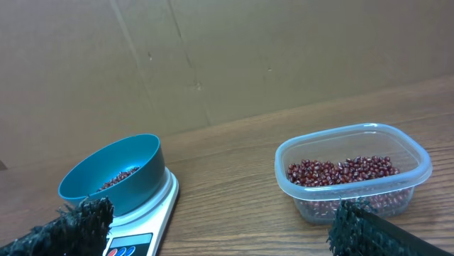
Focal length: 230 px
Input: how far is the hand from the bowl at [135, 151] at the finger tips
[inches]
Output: Something like 15.9 inches.
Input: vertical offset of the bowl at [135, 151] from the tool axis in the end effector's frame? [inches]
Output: Move 6.4 inches down.
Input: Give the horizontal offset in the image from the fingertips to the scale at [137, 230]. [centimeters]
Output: My estimate is 12.9 centimeters left.
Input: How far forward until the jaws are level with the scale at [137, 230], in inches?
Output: The scale at [137, 230]: 6.7 inches.
